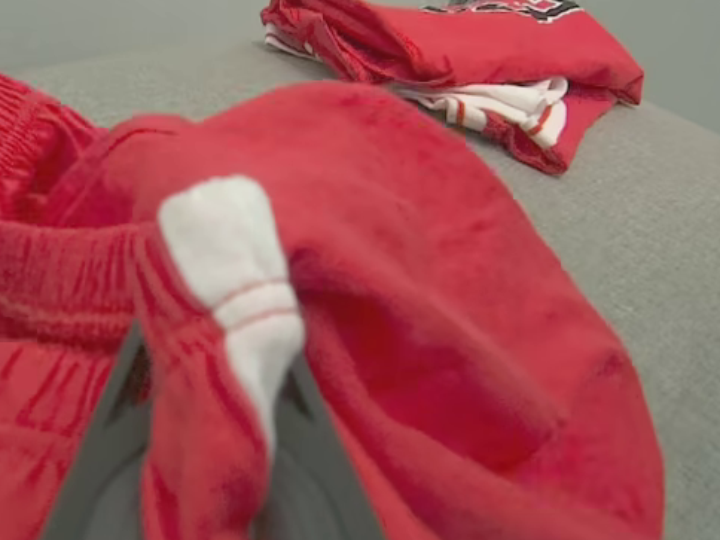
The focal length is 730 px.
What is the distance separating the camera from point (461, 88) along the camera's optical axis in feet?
1.27

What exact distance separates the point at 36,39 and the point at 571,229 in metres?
0.60

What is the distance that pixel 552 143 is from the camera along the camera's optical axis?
37.3cm

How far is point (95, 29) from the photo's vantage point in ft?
2.47

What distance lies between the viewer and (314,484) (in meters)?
0.07

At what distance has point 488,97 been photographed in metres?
0.39

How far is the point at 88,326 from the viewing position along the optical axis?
0.12 metres

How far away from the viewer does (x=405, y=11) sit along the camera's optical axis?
1.414ft

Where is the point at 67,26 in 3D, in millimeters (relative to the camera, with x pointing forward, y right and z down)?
(724, -304, -257)

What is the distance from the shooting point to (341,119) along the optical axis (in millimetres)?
170

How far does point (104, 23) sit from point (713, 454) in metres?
0.72

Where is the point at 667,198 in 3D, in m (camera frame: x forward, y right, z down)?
(0.391, 0.150, -0.035)

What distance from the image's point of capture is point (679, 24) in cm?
117.7

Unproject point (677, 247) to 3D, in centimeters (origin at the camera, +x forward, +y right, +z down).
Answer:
(35.2, 14.0, -0.9)

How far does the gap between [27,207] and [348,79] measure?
25.8 cm
